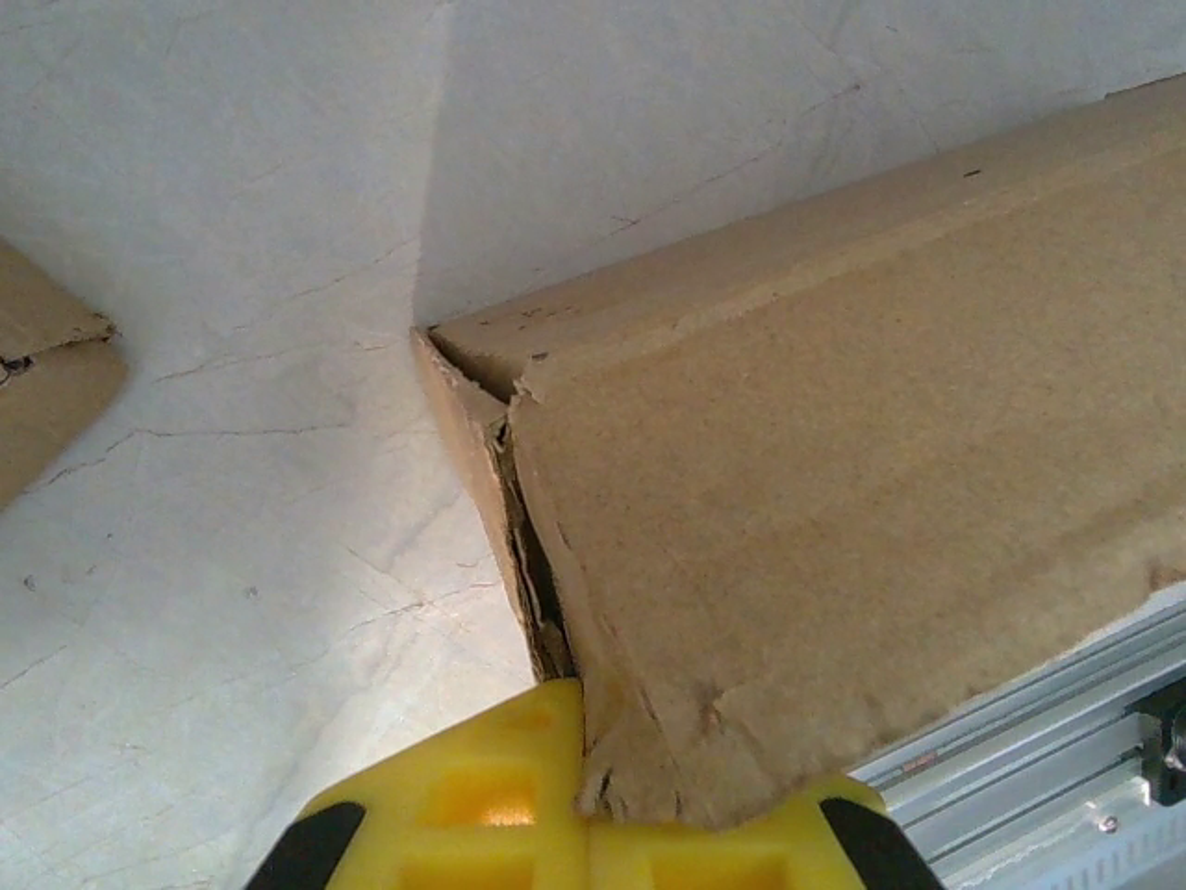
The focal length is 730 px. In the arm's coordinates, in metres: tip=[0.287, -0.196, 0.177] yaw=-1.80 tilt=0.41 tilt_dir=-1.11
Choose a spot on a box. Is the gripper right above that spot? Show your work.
Box: pixel (63, 371)
Going straight down, the gripper lands at: (432, 464)
Error right in the image ≈ -0.089 m
Error up in the image ≈ 0.038 m
Image right, in the arm's axes = (cos(yaw), sin(yaw)) = (cos(-1.80), sin(-1.80)) = (-0.227, -0.974)
Image up, in the arm's axes = (-sin(yaw), cos(yaw)) = (0.974, -0.227)
Move = error right * image right + error up * image up = -0.089 * (-0.227, -0.974) + 0.038 * (0.974, -0.227) = (0.057, 0.078) m
New position = tip + move = (0.287, -0.196) + (0.057, 0.078) = (0.344, -0.118) m
Distance to move = sqrt(0.057^2 + 0.078^2) = 0.097 m
Lined up (within 0.02 m)? 0.097 >= 0.02, so no
